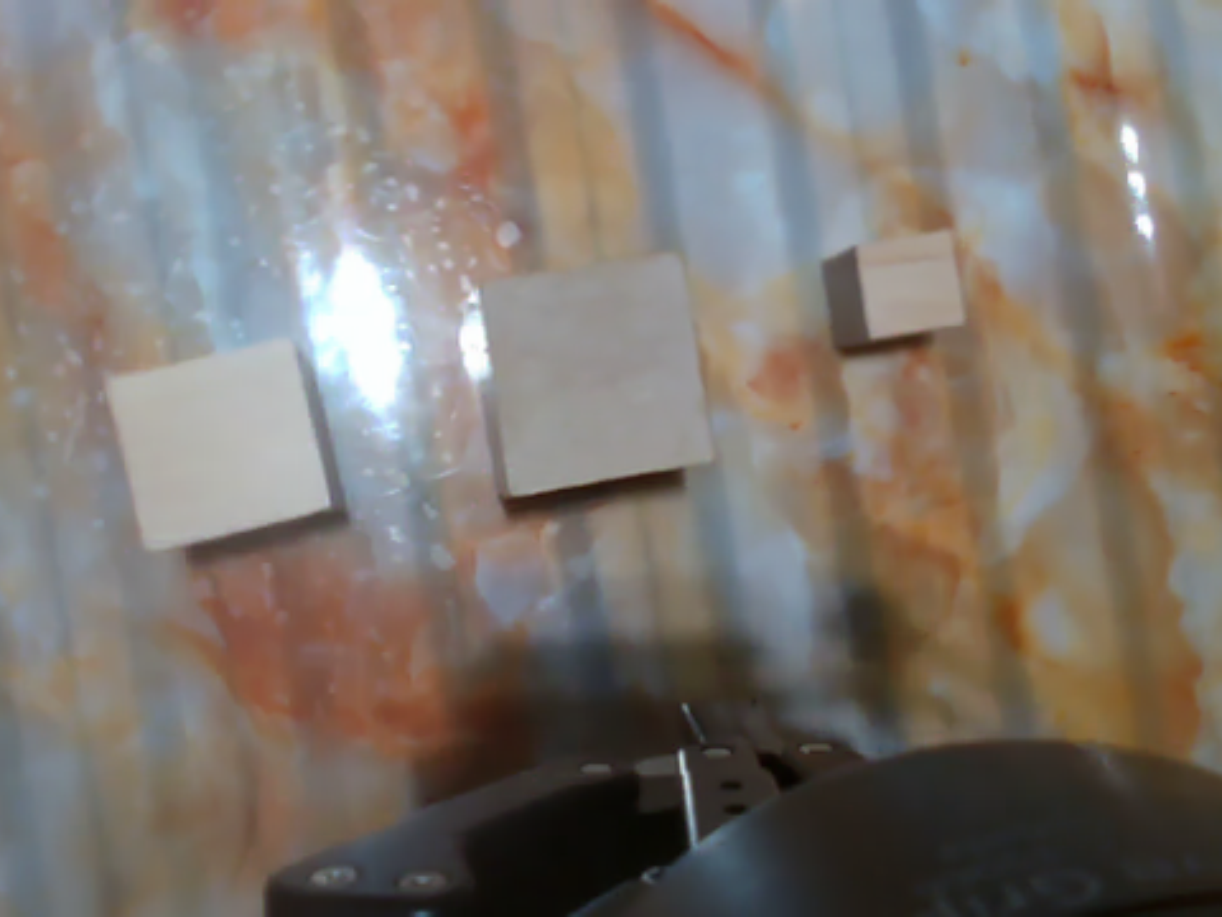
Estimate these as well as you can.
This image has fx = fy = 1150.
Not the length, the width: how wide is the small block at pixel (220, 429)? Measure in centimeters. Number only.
5.2
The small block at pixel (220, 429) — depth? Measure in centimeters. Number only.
30.9
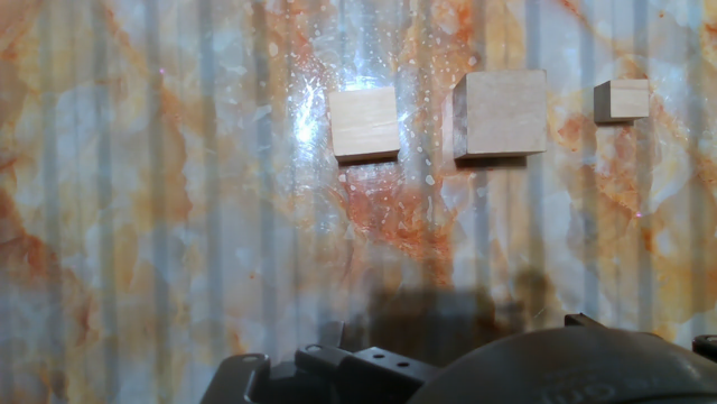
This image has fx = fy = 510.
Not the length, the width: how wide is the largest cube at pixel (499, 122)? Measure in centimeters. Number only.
7.2
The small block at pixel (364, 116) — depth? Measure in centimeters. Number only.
37.7
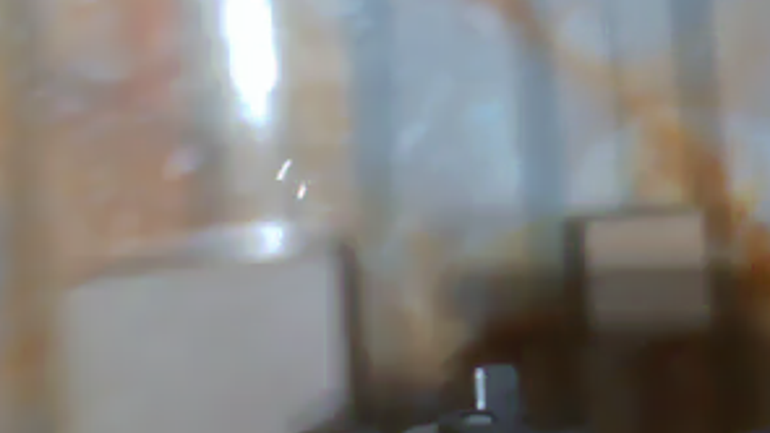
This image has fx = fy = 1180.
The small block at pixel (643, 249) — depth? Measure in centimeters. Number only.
29.2
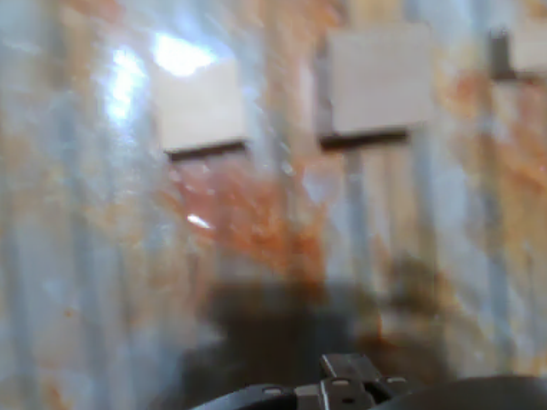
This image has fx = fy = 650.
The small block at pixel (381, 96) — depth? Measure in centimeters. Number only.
36.3
